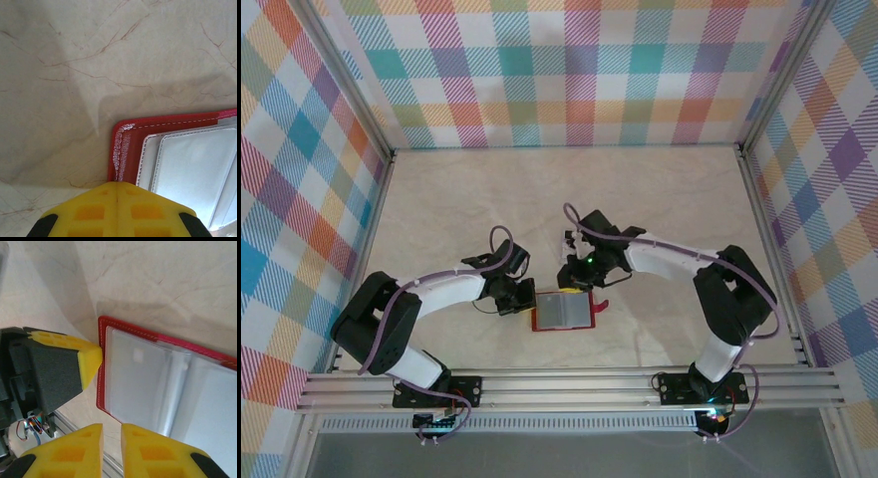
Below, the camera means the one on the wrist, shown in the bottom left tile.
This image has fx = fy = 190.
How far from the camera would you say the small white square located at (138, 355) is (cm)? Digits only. 14.8
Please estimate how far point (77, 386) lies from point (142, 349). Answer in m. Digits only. 0.059
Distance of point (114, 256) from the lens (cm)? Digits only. 13.8
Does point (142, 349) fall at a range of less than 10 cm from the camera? no
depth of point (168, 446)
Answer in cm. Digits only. 6.9
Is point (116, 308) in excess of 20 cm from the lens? no
